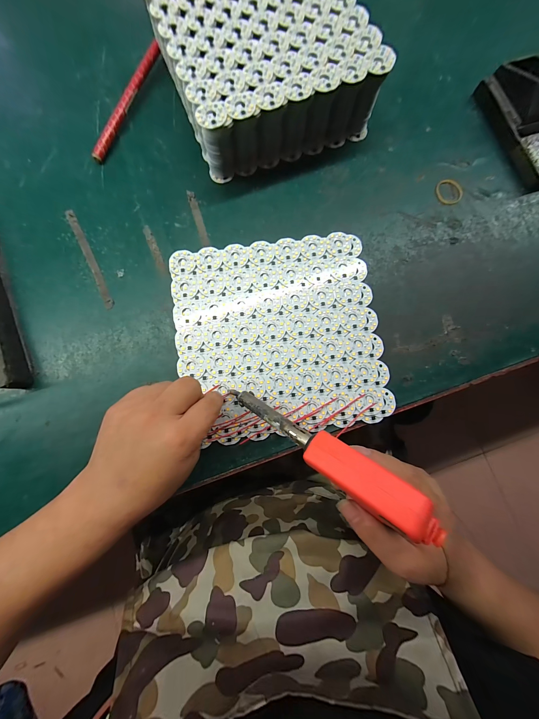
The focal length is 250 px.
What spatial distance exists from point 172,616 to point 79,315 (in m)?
0.313

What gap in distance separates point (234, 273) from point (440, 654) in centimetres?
35.7

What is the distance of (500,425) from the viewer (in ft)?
3.669

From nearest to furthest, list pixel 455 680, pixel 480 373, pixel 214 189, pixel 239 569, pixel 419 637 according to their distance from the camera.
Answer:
pixel 455 680, pixel 419 637, pixel 239 569, pixel 480 373, pixel 214 189

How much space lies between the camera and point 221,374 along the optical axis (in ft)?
0.893

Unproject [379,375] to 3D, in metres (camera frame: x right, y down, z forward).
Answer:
(0.121, 0.017, 0.276)

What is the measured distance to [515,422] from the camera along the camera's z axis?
1068 millimetres

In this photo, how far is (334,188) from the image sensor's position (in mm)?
317

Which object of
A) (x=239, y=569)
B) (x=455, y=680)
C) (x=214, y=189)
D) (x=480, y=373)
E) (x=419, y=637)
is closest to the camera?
(x=455, y=680)

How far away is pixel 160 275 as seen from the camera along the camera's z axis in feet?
0.967

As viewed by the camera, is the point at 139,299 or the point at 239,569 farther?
the point at 139,299

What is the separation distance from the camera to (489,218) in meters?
0.314

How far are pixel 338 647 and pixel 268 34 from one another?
572 millimetres

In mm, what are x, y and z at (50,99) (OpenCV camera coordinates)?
(-294, -349, 339)

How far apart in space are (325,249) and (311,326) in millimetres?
97

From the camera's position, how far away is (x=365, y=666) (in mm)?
177

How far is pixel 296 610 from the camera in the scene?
0.222 m

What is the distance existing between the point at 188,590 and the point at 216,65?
52.0 centimetres

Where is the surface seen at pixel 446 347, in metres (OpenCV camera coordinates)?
(0.201, -0.014, 0.286)

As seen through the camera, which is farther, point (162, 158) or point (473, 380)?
point (162, 158)

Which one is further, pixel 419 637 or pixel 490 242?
pixel 490 242

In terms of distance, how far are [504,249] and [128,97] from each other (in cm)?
50.9

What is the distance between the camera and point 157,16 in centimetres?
27.1
